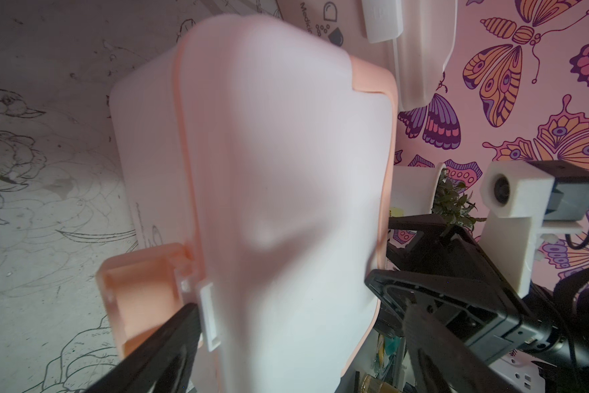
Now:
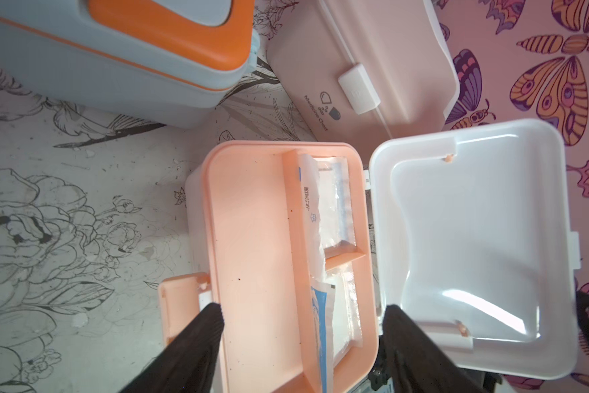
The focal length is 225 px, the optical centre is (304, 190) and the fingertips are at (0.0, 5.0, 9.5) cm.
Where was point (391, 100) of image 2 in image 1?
[413, 34]
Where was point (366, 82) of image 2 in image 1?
out of view
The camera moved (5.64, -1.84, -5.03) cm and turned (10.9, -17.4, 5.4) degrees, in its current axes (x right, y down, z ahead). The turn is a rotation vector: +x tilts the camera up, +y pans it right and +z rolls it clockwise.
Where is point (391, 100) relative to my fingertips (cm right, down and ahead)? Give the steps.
In image 1: (413, 34)
Lens distortion: small
With the camera's turn undone = (413, 34) rotated by (-10.9, 17.4, -5.4) degrees = (478, 54)
Shift in x = 478 − 391 = 87 px
Pixels from centre = 478 − 304 = 174 px
Depth = (focal length × move right − pixels from centre × move ahead) ÷ shift = (225 × 5.64 − 174 × (-5.03)) ÷ 87 = (1269 − (-875.22)) ÷ 87 = 2144.22 ÷ 87 = 24.6 cm
Right of the camera ≈ 9.5 cm
Down from the camera ≈ -9.2 cm
From the fingertips = (right, down, depth) − fingertips = (9.5, -9.2, 24.6) − (0.0, 5.0, 9.5) = (9.5, -14.2, 15.1) cm
Between the fingers? no
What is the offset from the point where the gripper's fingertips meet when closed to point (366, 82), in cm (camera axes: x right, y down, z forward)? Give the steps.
In image 1: out of view, so can't triangulate
Estimated depth ≈ 23.2 cm
Right of the camera ≈ 6.5 cm
Down from the camera ≈ -10.5 cm
From the fingertips = (right, down, depth) − fingertips = (6.5, -10.5, 23.2) − (0.0, 5.0, 9.5) = (6.5, -15.5, 13.7) cm
Between the fingers? no
